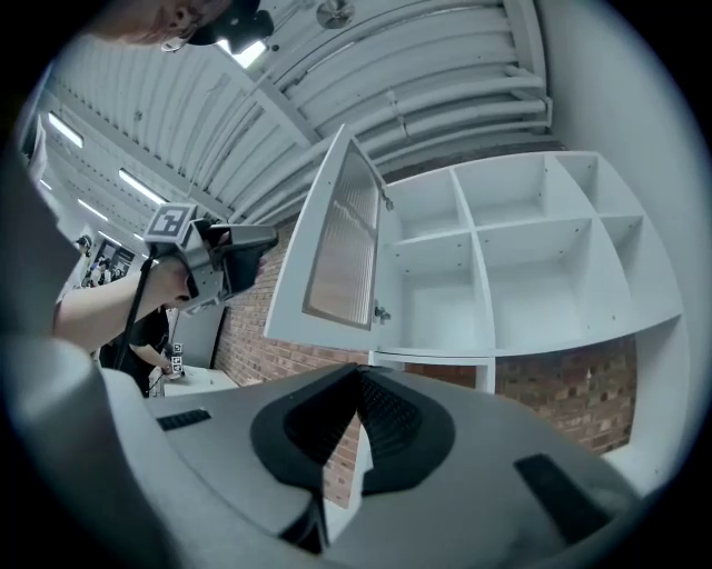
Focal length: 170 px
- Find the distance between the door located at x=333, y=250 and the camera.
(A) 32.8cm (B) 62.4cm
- A
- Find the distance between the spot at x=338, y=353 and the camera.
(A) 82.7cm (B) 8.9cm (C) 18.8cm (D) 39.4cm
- A
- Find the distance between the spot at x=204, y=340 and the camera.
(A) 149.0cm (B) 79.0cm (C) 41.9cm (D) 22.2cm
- A
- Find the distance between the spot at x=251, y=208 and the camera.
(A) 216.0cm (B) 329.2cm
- A
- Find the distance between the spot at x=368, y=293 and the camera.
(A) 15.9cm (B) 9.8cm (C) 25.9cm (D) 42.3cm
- D
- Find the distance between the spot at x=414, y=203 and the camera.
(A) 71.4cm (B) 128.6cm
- A
